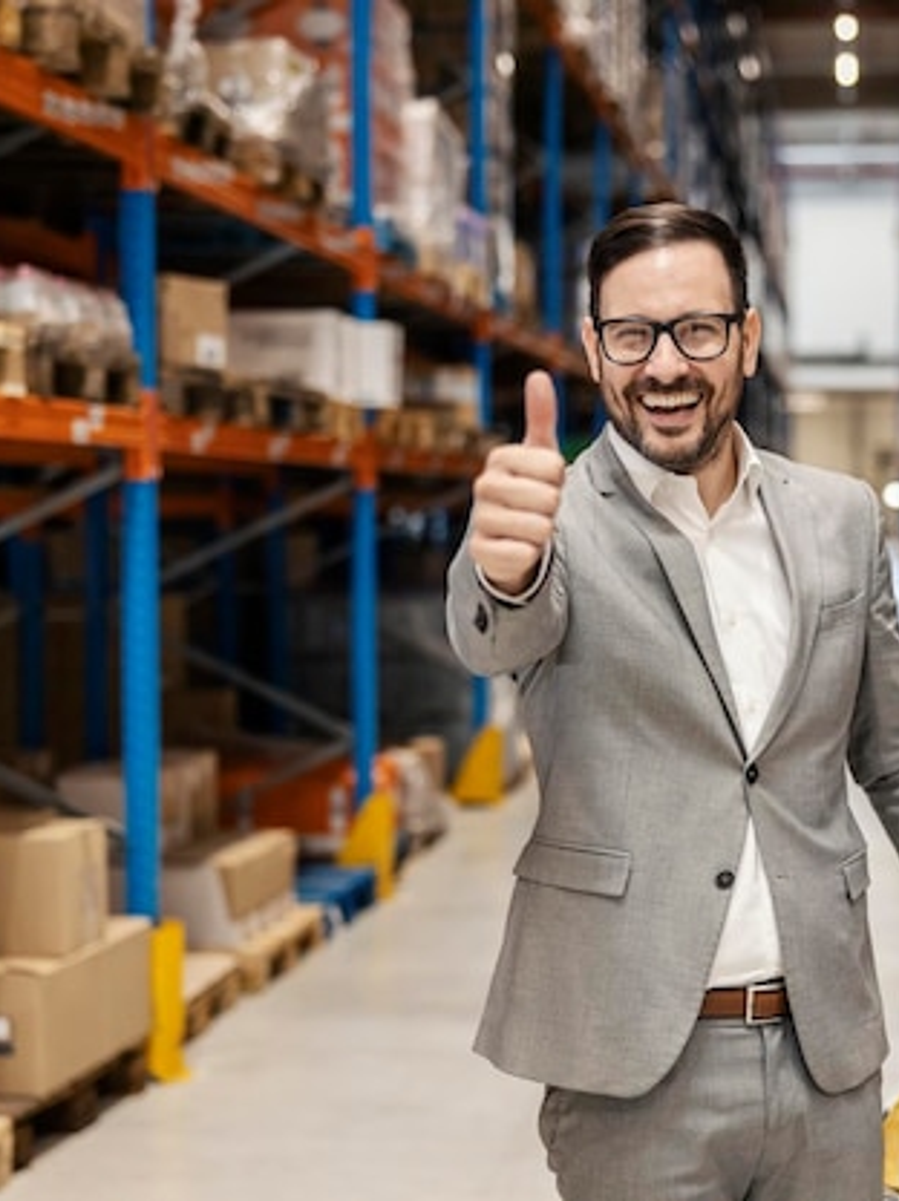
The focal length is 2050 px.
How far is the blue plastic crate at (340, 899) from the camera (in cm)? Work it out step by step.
Edge pixels: (297, 894), (375, 894)
Physical span: about 28.2 cm
Apparent span = 375 - 297 = 78 px
Distance = focal length * physical span / apparent span = 2050 * 28.2 / 78 = 741.2 cm
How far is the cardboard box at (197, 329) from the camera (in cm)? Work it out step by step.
Edge pixels: (193, 276), (193, 368)
Physical span: about 26.9 cm
Apparent span = 368 - 276 = 92 px
Distance = focal length * physical span / apparent span = 2050 * 26.9 / 92 = 599.4 cm
